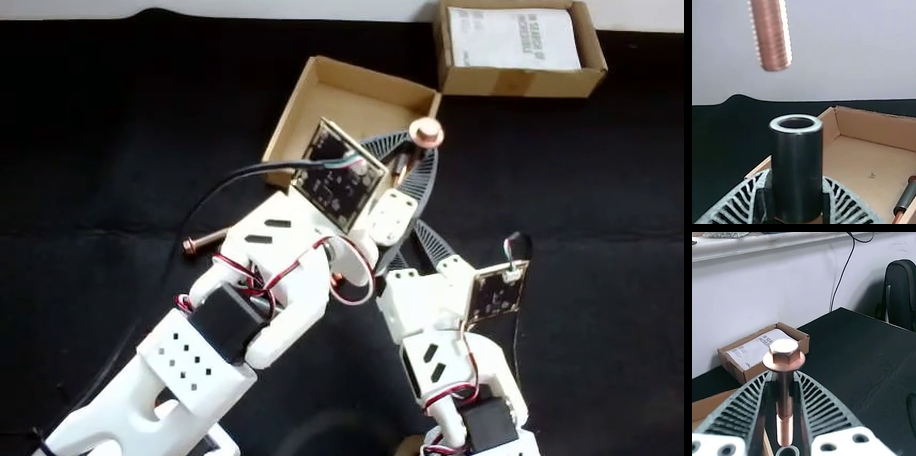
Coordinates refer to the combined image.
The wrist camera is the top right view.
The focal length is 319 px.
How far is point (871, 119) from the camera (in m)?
0.370
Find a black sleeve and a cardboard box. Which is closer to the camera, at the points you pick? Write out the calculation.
Black sleeve: pixel (796, 170), depth ≈ 11.7 cm
Cardboard box: pixel (891, 149), depth ≈ 37.0 cm
Compare the depths: 11.7 < 37.0
Closer to the camera: black sleeve
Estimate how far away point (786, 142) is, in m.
0.113
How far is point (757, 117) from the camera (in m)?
0.515
